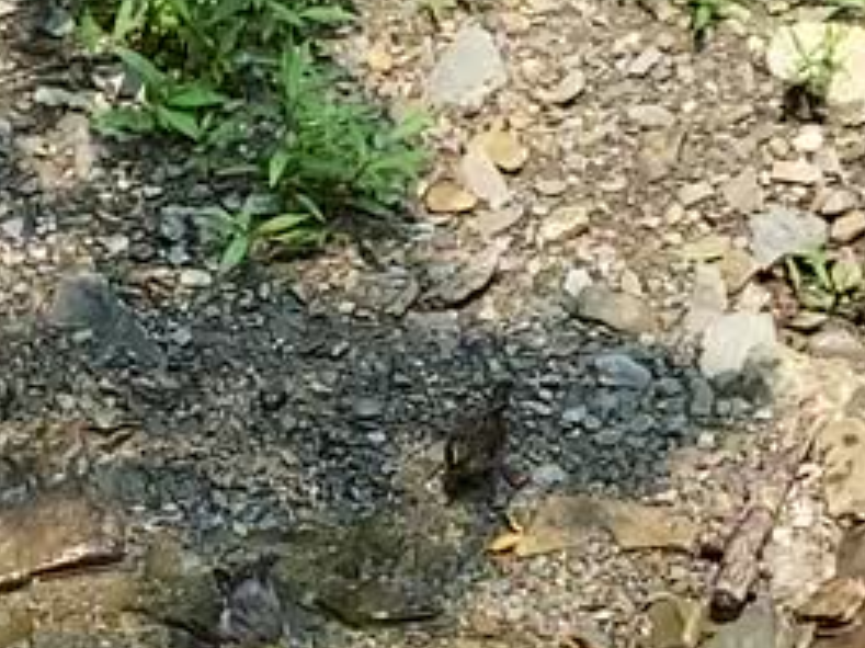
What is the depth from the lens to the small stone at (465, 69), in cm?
476.6
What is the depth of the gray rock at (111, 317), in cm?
443.0
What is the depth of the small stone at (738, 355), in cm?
431.2
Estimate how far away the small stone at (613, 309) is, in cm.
442.2
